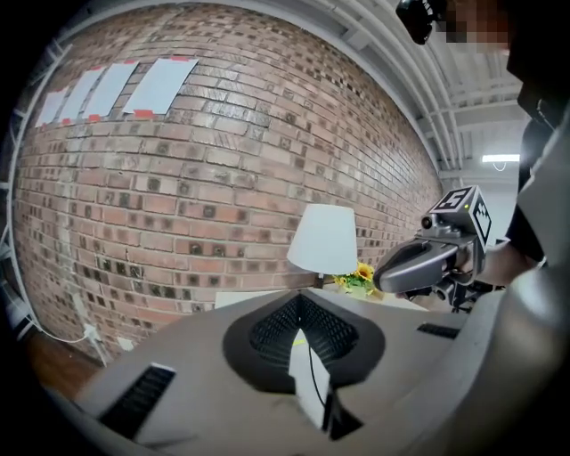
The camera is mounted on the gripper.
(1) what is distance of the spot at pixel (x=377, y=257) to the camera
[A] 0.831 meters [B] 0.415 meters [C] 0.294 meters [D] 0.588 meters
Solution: A
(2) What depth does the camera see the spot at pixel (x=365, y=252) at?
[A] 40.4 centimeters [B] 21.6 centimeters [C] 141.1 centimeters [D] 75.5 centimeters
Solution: D
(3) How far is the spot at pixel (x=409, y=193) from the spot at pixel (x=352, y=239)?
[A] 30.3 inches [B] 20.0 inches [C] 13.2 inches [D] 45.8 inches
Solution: D
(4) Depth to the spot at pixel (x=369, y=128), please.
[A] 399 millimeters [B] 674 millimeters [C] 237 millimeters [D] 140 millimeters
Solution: B
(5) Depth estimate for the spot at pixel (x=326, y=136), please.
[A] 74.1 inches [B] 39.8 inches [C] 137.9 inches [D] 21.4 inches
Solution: D
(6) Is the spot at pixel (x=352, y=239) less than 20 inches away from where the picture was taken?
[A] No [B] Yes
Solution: B
